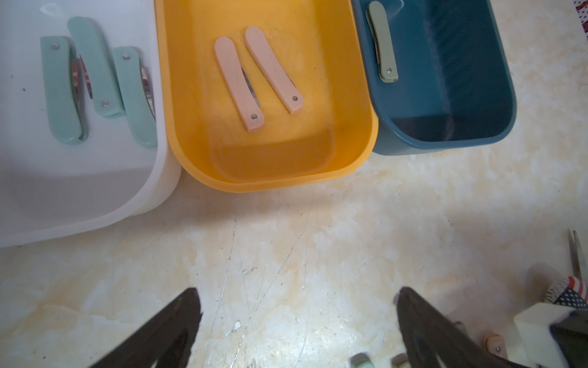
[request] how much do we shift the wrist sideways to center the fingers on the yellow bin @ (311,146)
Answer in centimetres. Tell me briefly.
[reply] Just about 1.7 centimetres to the right.
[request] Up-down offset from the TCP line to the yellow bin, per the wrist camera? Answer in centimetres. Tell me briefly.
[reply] About 1.9 centimetres up.
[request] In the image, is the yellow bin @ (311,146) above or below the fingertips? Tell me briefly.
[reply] In the image, the yellow bin @ (311,146) is above the fingertips.
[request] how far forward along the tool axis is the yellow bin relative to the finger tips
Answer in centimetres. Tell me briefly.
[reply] About 15.5 centimetres.
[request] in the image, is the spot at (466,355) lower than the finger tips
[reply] Yes.
